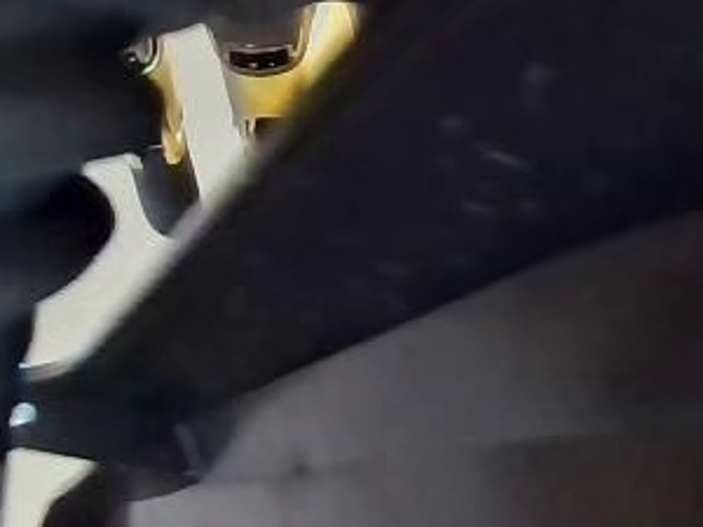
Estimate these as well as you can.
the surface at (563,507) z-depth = 10.5cm.
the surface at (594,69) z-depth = 9.5cm.
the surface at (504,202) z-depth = 10.5cm.
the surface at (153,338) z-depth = 11.6cm.
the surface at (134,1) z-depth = 6.5cm.
